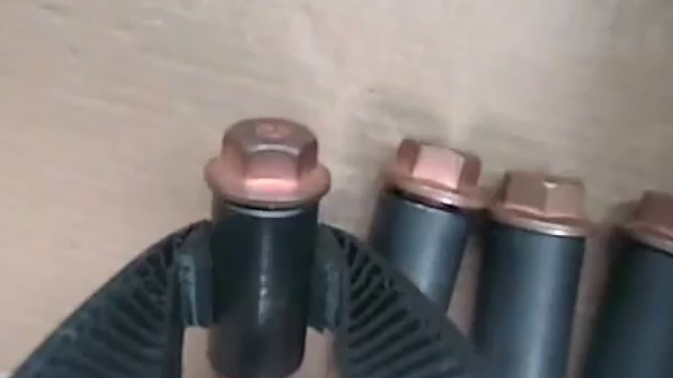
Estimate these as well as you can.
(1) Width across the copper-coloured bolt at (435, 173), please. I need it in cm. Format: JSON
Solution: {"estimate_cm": 1.2}
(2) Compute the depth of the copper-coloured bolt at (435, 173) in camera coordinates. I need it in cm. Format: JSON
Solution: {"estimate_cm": 13.0}
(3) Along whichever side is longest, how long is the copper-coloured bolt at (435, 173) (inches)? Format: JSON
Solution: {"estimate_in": 0.7}
